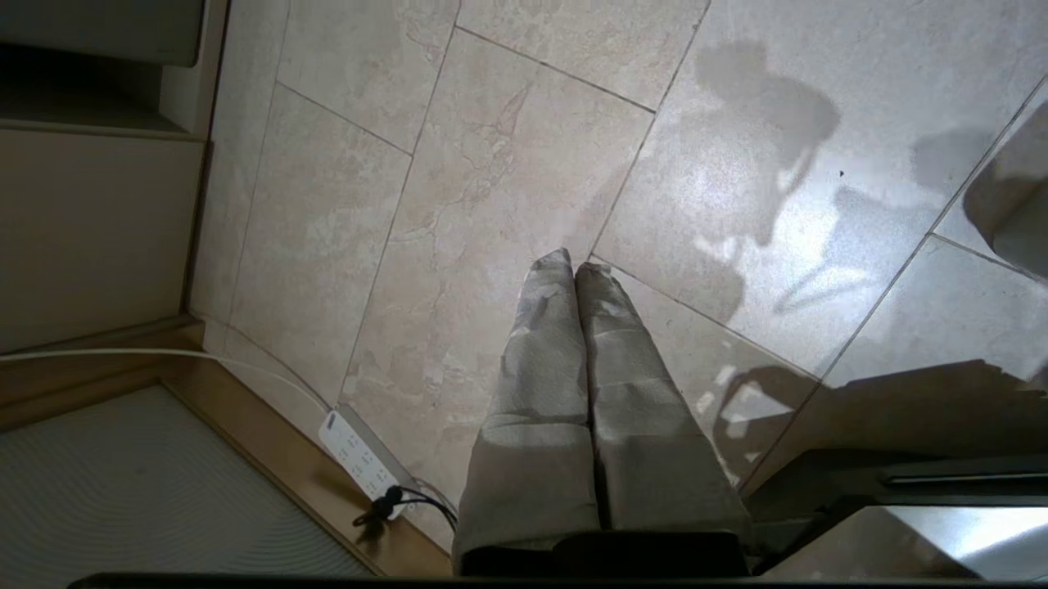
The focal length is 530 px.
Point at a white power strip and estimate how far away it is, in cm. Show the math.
Location: (340, 438)
Endpoints: (325, 421), (385, 491)
Size in the image = sqrt((385 - 325)^2 + (491 - 421)^2) = 92 px
True size: about 18.6 cm
Distance = focal length * true size / size in the image = 530 * 18.6 / 92 = 107.2 cm
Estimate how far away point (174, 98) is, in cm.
110.0
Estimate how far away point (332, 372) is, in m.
1.073
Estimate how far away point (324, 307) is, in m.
1.052
